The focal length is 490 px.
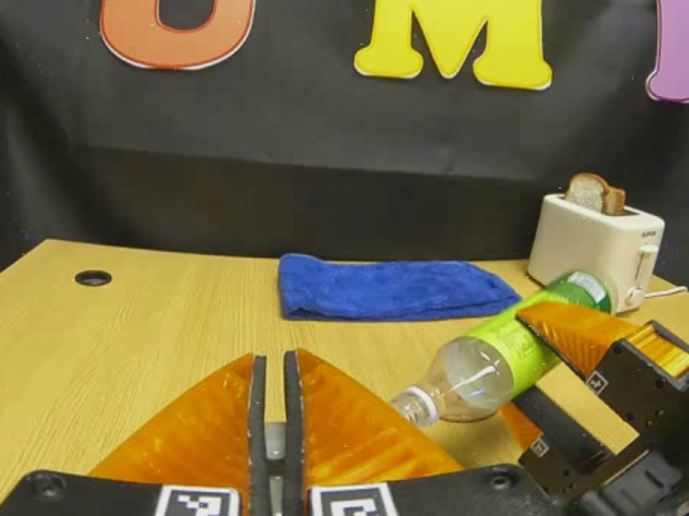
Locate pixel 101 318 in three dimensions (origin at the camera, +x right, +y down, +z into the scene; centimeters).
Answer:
(-27.7, 9.2, 50.7)

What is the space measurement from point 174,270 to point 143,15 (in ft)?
1.568

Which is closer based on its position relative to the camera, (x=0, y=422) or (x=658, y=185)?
(x=0, y=422)

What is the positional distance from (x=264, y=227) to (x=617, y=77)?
67.5cm

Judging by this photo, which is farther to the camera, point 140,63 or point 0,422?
point 140,63

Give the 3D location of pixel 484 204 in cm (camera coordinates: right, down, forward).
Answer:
(23.0, -9.0, 76.0)

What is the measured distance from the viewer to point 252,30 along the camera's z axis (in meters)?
0.657

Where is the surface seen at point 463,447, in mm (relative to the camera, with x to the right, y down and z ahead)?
(105, 187, 375)

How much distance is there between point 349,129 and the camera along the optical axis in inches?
27.79

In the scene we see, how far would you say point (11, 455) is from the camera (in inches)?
10.65

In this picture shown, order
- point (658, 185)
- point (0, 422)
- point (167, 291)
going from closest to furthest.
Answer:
point (0, 422), point (167, 291), point (658, 185)

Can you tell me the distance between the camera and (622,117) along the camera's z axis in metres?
0.711

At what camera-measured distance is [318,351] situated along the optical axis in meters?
0.521

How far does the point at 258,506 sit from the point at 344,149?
0.678m

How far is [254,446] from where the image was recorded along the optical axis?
102 mm

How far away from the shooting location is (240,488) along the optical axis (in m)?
0.085

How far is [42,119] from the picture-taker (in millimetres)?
658

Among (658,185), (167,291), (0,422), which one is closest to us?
(0,422)

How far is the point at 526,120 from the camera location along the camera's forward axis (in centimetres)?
71.5

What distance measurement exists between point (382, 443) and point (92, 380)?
0.386 meters

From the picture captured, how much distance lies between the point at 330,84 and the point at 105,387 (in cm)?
56.8

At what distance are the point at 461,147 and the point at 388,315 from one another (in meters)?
0.326

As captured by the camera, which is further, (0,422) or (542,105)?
(542,105)
